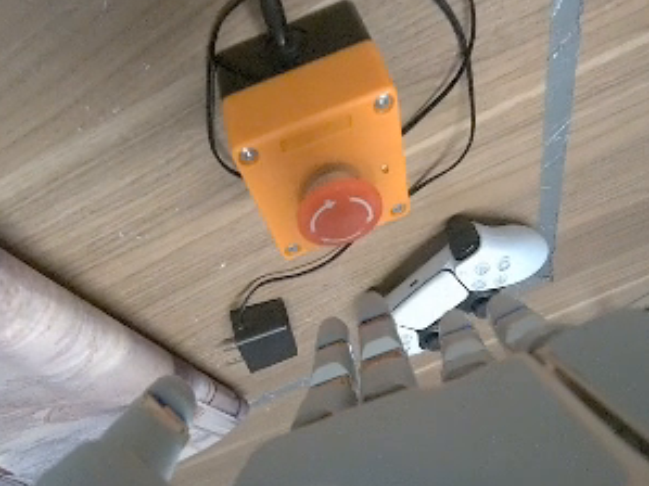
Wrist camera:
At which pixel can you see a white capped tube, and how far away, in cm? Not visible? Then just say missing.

missing

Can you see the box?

Yes.

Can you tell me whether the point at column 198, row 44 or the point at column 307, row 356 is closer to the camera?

The point at column 198, row 44.

